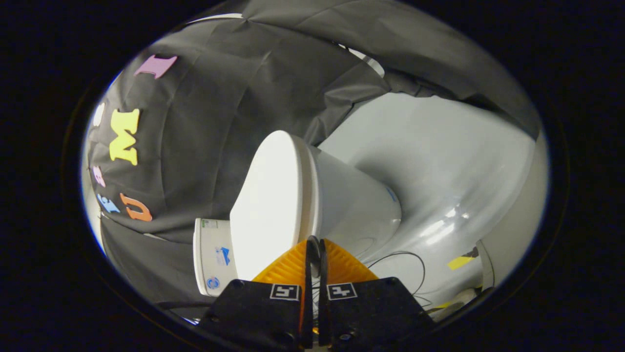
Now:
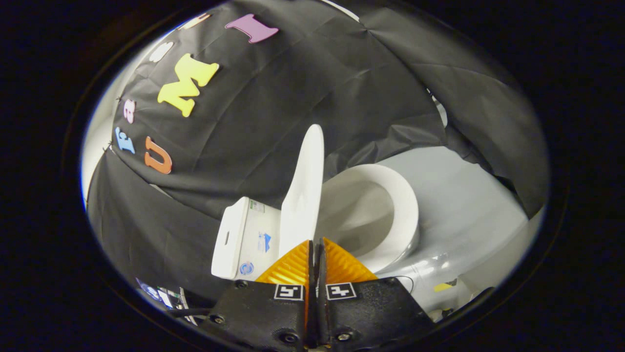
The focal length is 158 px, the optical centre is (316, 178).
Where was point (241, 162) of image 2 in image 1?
[200, 185]
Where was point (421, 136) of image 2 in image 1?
[359, 91]
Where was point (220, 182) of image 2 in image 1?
[194, 210]
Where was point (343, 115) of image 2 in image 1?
[268, 104]
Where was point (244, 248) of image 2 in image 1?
[205, 265]
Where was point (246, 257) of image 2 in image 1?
[209, 273]
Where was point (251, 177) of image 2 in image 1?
[216, 198]
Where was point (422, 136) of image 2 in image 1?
[360, 91]
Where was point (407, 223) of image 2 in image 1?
[294, 205]
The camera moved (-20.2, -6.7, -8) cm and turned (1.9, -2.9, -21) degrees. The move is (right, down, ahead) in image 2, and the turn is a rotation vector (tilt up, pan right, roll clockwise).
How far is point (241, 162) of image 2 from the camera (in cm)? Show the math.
Match in image 1: (200, 185)
Lens distortion: too large to triangulate
Estimated depth ≈ 93.1 cm
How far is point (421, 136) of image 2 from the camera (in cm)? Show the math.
Match in image 1: (359, 91)
Lens distortion: too large to triangulate
Estimated depth ≈ 73.9 cm
